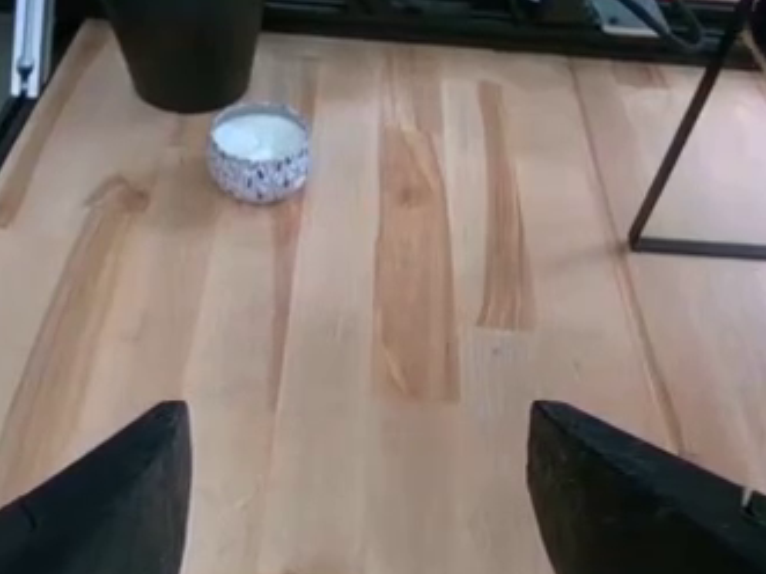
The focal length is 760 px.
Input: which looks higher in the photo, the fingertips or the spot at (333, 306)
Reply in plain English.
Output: In the photo, the spot at (333, 306) appears higher than the fingertips.
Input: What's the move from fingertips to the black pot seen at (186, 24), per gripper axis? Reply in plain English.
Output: The hand-frame displacement from the fingertips to the black pot seen at (186, 24) is 8.1 centimetres to the left, 6.0 centimetres up and 38.2 centimetres forward.
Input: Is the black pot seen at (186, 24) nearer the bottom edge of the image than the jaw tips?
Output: No.
